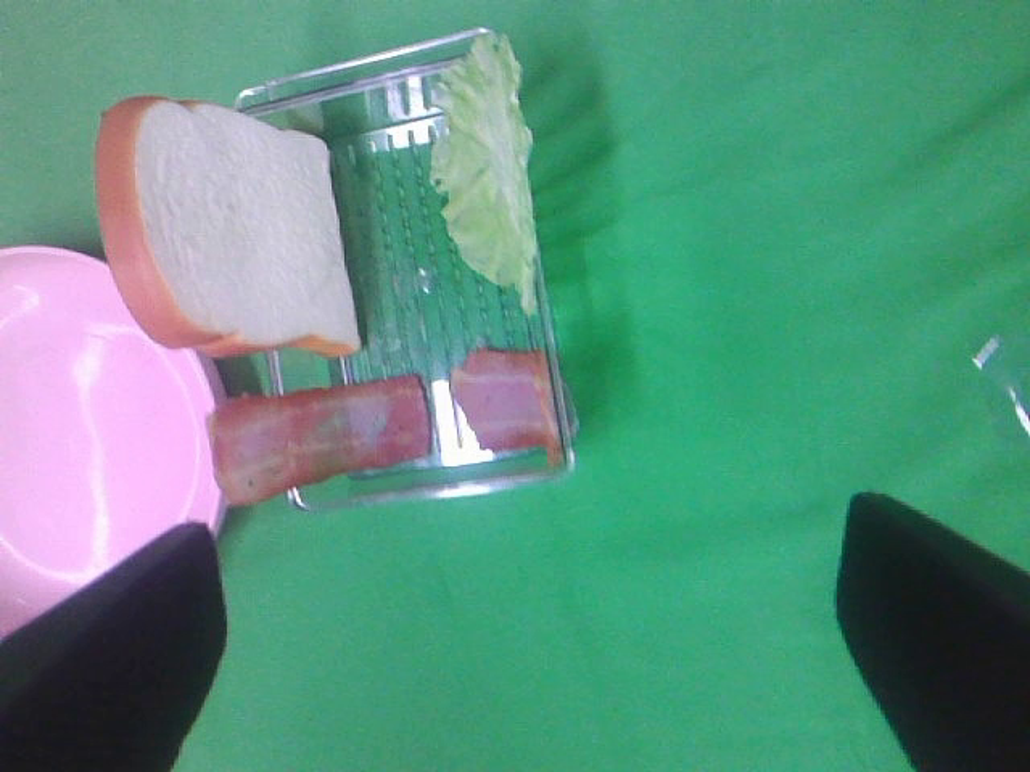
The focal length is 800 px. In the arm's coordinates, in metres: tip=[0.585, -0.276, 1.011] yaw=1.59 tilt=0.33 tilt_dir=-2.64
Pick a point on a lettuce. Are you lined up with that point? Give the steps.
Lettuce: at (480, 160)
Going straight down, the gripper lands at: (588, 381)
Gap right in the picture ≈ -0.051 m
Gap up in the picture ≈ 0.103 m
Picture right, in the arm's axes = (cos(yaw), sin(yaw)) = (cos(1.59), sin(1.59)) = (-0.019, 1.000)
Picture up, in the arm's axes = (-sin(yaw), cos(yaw)) = (-1.000, -0.019)
Move = gap right × picture right + gap up × picture up = -0.051 × (-0.019, 1.000) + 0.103 × (-1.000, -0.019) = (-0.102, -0.053) m
Goal = tip + move = (0.585, -0.276) + (-0.102, -0.053) = (0.483, -0.329) m
Distance to move = √((-0.102)² + (-0.053)²) = 0.115 m
Lined up (within 0.02 m)? 0.115 ≥ 0.02, so no
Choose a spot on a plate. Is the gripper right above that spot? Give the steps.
Plate: at (105, 409)
Going straight down, the gripper lands at: (588, 381)
Gap right in the picture ≈ -0.258 m
Gap up in the picture ≈ -0.022 m
Picture right, in the arm's axes = (cos(yaw), sin(yaw)) = (cos(1.59), sin(1.59)) = (-0.019, 1.000)
Picture up, in the arm's axes = (-sin(yaw), cos(yaw)) = (-1.000, -0.019)
Move = gap right × picture right + gap up × picture up = -0.258 × (-0.019, 1.000) + (-0.022) × (-1.000, -0.019) = (0.027, -0.258) m
Goal = tip + move = (0.585, -0.276) + (0.027, -0.258) = (0.612, -0.534) m
Distance to move = √(0.027² + (-0.258)²) = 0.259 m
Lined up (within 0.02 m)? 0.259 ≥ 0.02, so no
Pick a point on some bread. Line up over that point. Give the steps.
Bread: at (216, 208)
Going straight down, the gripper lands at: (588, 381)
Gap right in the picture ≈ -0.144 m
Gap up in the picture ≈ 0.074 m
Picture right, in the arm's axes = (cos(yaw), sin(yaw)) = (cos(1.59), sin(1.59)) = (-0.019, 1.000)
Picture up, in the arm's axes = (-sin(yaw), cos(yaw)) = (-1.000, -0.019)
Move = gap right × picture right + gap up × picture up = -0.144 × (-0.019, 1.000) + 0.074 × (-1.000, -0.019) = (-0.071, -0.145) m
Goal = tip + move = (0.585, -0.276) + (-0.071, -0.145) = (0.514, -0.421) m
Distance to move = √((-0.071)² + (-0.145)²) = 0.161 m
Lined up already (within 0.02 m)? 0.161 ≥ 0.02, so no
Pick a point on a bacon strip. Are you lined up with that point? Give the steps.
Bacon strip: at (274, 443)
Going straight down, the gripper lands at: (588, 381)
Gap right in the picture ≈ -0.136 m
Gap up in the picture ≈ -0.025 m
Picture right, in the arm's axes = (cos(yaw), sin(yaw)) = (cos(1.59), sin(1.59)) = (-0.019, 1.000)
Picture up, in the arm's axes = (-sin(yaw), cos(yaw)) = (-1.000, -0.019)
Move = gap right × picture right + gap up × picture up = -0.136 × (-0.019, 1.000) + (-0.025) × (-1.000, -0.019) = (0.028, -0.136) m
Goal = tip + move = (0.585, -0.276) + (0.028, -0.136) = (0.613, -0.412) m
Distance to move = √(0.028² + (-0.136)²) = 0.139 m
Lined up (within 0.02 m)? 0.139 ≥ 0.02, so no
